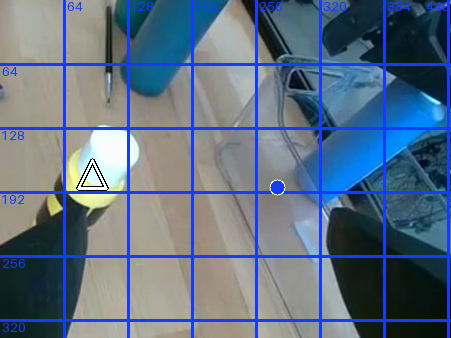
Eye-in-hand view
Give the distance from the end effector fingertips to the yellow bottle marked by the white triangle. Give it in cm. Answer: 13.3
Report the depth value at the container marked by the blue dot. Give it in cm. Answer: 43.9
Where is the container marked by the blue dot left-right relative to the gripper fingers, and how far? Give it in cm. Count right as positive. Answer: 9.2
